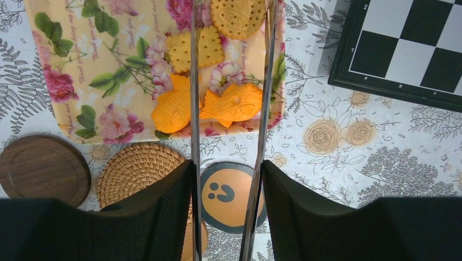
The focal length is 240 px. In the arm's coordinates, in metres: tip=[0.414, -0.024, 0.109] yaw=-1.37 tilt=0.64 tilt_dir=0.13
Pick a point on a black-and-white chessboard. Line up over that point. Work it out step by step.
Black-and-white chessboard: pixel (398, 60)
Spot straight below the gripper: (225, 134)
Gap right in the image: about 0.156 m
Gap up in the image: about 0.069 m
Image right, in the arm's axes = (cos(yaw), sin(yaw)) = (cos(-1.37), sin(-1.37)) = (0.199, -0.980)
Image up, in the arm's axes = (-sin(yaw), cos(yaw)) = (0.980, 0.199)
Move = gap right * image right + gap up * image up = 0.156 * (0.199, -0.980) + 0.069 * (0.980, 0.199) = (0.099, -0.139) m
Goal = tip + move = (0.414, -0.024) + (0.099, -0.139) = (0.513, -0.163) m
Length of the move = sqrt(0.099^2 + (-0.139)^2) = 0.171 m
Already lined up (within 0.02 m)? 0.171 >= 0.02, so no
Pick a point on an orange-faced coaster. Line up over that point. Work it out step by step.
Orange-faced coaster: pixel (226, 178)
Spot straight below the gripper: (225, 134)
Gap right in the image: about 0.002 m
Gap up in the image: about -0.054 m
Image right, in the arm's axes = (cos(yaw), sin(yaw)) = (cos(-1.37), sin(-1.37)) = (0.199, -0.980)
Image up, in the arm's axes = (-sin(yaw), cos(yaw)) = (0.980, 0.199)
Move = gap right * image right + gap up * image up = 0.002 * (0.199, -0.980) + (-0.054) * (0.980, 0.199) = (-0.053, -0.013) m
Goal = tip + move = (0.414, -0.024) + (-0.053, -0.013) = (0.361, -0.037) m
Length of the move = sqrt((-0.053)^2 + (-0.013)^2) = 0.055 m
Already lined up (within 0.02 m)? 0.055 >= 0.02, so no
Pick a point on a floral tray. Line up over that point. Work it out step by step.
Floral tray: pixel (100, 37)
Spot straight below the gripper: (225, 134)
Gap right in the image: about -0.112 m
Gap up in the image: about 0.087 m
Image right, in the arm's axes = (cos(yaw), sin(yaw)) = (cos(-1.37), sin(-1.37)) = (0.199, -0.980)
Image up, in the arm's axes = (-sin(yaw), cos(yaw)) = (0.980, 0.199)
Move = gap right * image right + gap up * image up = -0.112 * (0.199, -0.980) + 0.087 * (0.980, 0.199) = (0.063, 0.127) m
Goal = tip + move = (0.414, -0.024) + (0.063, 0.127) = (0.477, 0.103) m
Length of the move = sqrt(0.063^2 + 0.127^2) = 0.142 m
Already lined up (within 0.02 m)? 0.142 >= 0.02, so no
